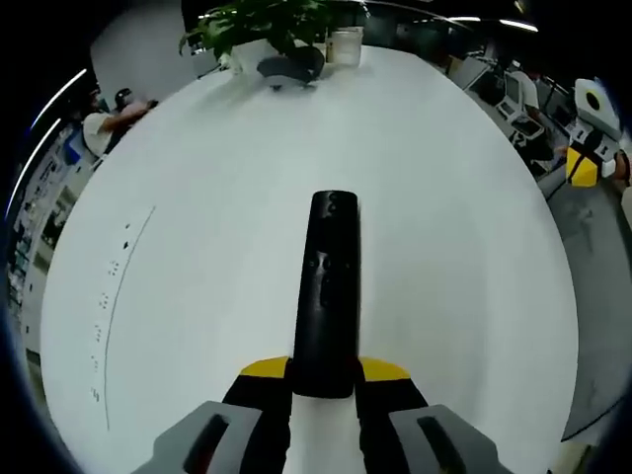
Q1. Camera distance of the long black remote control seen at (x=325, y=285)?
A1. 12.5 cm.

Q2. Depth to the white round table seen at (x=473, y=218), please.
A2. 17.7 cm.

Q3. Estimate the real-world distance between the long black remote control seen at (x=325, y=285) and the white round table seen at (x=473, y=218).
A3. 17.2 cm.

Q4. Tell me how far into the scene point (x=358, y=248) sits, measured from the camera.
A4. 16.5 cm.

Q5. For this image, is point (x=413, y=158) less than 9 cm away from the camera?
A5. No.

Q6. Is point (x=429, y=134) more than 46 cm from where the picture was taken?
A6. No.

